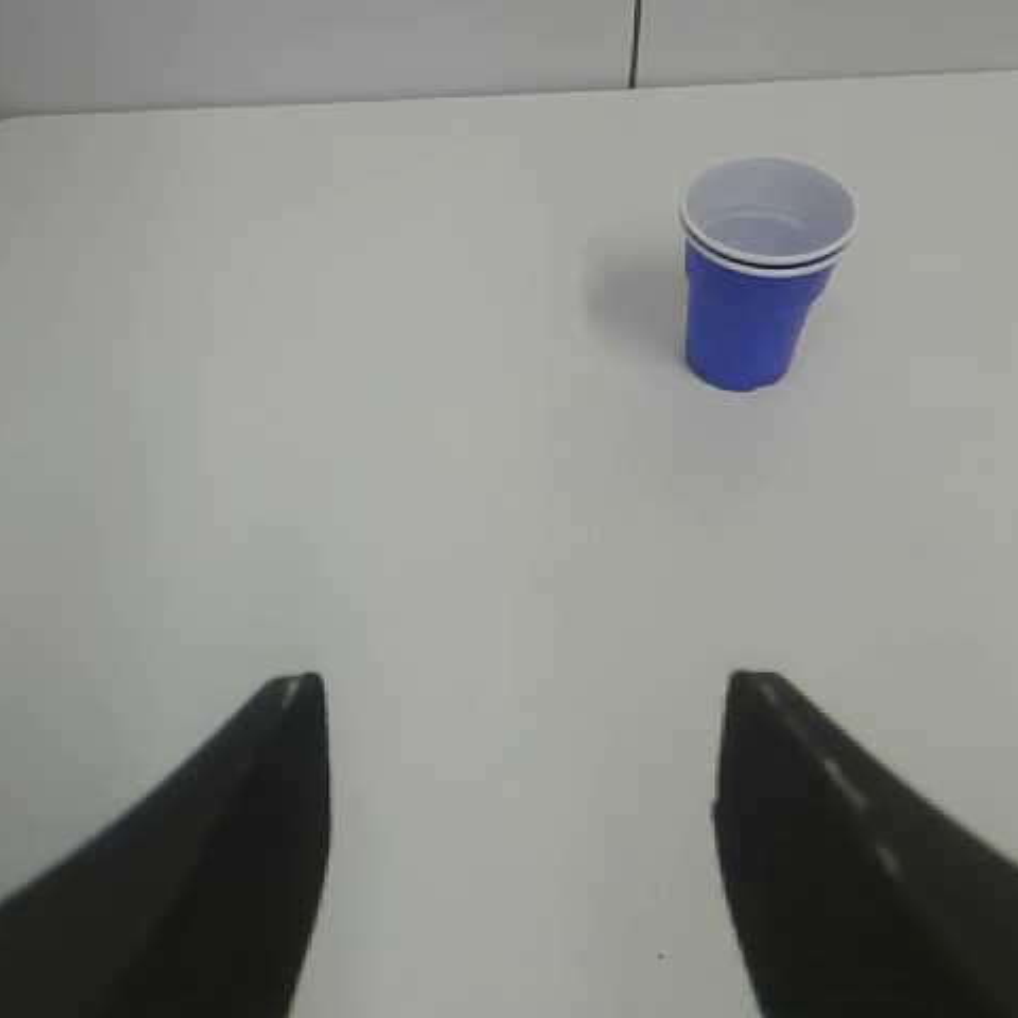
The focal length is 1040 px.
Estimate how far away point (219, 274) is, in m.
0.555
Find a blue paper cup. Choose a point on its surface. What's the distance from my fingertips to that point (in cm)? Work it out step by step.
Where the fingertips would meet: pixel (522, 749), depth ≈ 12.0 cm
Blue paper cup: pixel (768, 223), depth ≈ 47.9 cm
Ahead = object depth - fingertip depth = 47.9 - 12.0 = 35.9 cm
Right of the fingertips ≈ 11.9 cm
Down from the fingertips ≈ -14.6 cm
Distance = √(ahead² + right² + down²) = √(35.9² + 11.9² + (-14.6)²) = 40.5 cm
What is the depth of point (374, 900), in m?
0.349
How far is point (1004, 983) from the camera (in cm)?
6.3
